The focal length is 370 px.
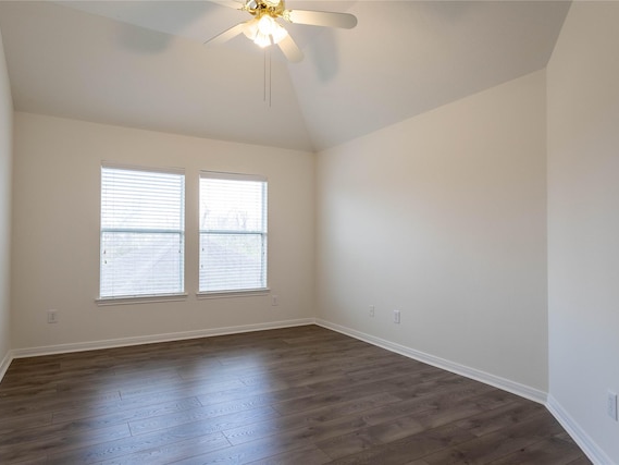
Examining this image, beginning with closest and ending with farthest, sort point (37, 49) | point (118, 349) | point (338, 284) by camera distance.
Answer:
point (37, 49)
point (118, 349)
point (338, 284)

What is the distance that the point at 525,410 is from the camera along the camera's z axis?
271 centimetres

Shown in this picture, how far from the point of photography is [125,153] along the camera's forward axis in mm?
4278

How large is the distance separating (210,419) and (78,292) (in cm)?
251

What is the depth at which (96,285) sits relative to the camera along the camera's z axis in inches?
161

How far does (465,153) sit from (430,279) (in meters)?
1.26

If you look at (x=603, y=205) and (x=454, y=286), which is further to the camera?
(x=454, y=286)

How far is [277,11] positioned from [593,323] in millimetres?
2687

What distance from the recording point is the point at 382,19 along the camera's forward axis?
126 inches

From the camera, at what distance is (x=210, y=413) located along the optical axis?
2.58 m

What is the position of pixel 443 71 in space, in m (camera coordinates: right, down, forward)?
(1.18, -1.42, 3.32)

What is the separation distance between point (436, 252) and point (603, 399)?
5.94 feet

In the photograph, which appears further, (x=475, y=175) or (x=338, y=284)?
(x=338, y=284)

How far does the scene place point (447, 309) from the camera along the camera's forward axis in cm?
359

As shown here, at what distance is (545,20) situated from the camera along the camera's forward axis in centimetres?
258

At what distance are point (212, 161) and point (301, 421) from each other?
11.2ft

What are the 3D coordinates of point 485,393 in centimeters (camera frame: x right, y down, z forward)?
(139, 128, 299)

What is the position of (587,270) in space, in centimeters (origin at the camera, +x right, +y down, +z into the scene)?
(163, 22, 223)

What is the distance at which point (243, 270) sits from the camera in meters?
5.06

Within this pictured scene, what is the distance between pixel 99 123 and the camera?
13.6ft

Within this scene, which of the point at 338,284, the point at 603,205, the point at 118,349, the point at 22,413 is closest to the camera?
the point at 603,205

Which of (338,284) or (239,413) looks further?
(338,284)

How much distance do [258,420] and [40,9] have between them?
148 inches
